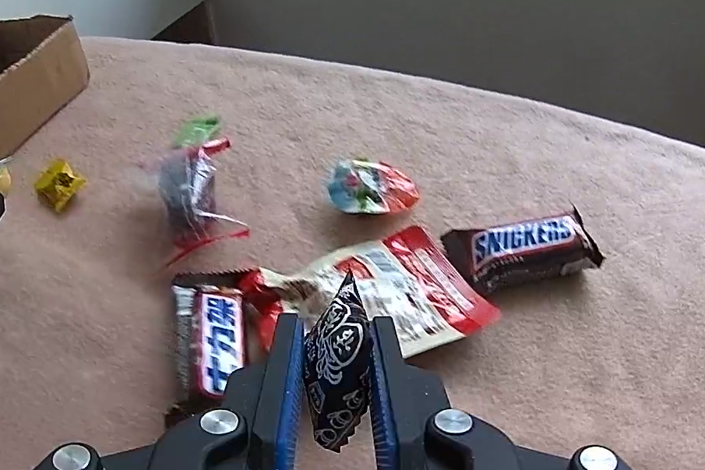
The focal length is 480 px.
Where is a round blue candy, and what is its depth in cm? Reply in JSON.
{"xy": [368, 186], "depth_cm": 24.9}
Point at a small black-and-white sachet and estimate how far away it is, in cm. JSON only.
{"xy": [337, 377], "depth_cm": 10.7}
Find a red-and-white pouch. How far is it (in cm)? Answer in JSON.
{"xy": [403, 284], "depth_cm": 21.3}
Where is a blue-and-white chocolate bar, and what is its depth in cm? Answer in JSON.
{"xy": [213, 338], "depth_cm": 18.7}
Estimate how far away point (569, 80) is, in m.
0.70
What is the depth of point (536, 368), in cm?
18.9
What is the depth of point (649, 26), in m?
0.58
